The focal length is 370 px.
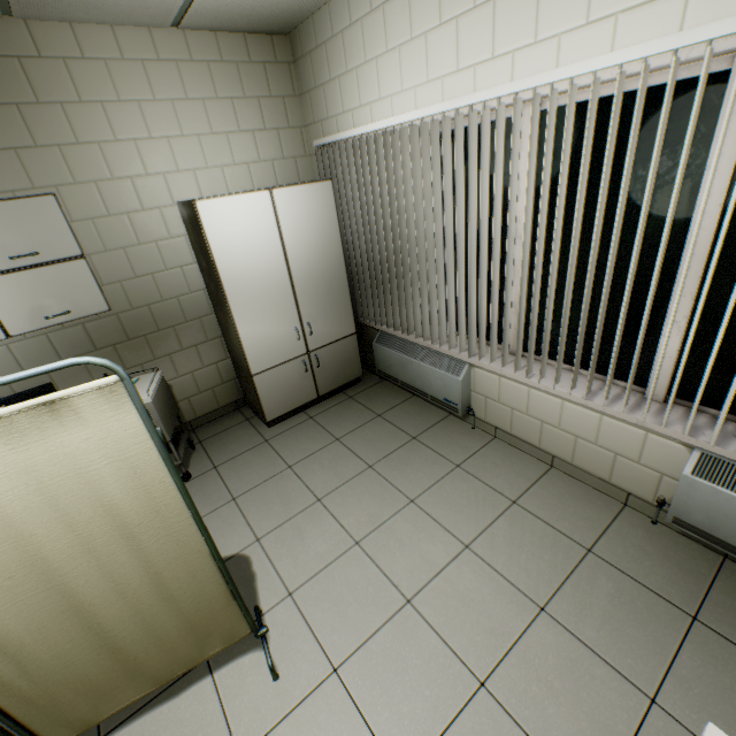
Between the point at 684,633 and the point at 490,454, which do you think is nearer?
the point at 684,633

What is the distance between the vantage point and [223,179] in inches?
132

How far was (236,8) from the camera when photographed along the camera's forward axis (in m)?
2.66

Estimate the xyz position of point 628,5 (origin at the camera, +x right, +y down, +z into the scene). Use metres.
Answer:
(1.09, -1.52, 1.54)

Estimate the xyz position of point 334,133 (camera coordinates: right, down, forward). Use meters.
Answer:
(-0.31, -2.12, 3.34)

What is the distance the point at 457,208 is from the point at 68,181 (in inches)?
113

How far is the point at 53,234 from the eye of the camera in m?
2.39

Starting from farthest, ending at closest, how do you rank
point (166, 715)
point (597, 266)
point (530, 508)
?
point (530, 508), point (597, 266), point (166, 715)

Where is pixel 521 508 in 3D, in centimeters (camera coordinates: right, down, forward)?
(105, 96, 251)

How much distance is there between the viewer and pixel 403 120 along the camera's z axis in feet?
8.30

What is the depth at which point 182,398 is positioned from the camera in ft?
12.3

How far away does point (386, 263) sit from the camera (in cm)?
323

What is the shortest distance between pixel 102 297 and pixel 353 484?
231 cm

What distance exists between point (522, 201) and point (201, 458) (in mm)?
3364

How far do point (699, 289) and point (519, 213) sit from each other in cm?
107

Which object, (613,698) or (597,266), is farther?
(597,266)

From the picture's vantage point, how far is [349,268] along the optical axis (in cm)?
384

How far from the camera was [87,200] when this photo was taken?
284 centimetres

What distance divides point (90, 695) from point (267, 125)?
411 cm

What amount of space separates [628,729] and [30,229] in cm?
407

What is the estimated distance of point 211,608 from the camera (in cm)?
170

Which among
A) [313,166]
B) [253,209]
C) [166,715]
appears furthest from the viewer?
[313,166]
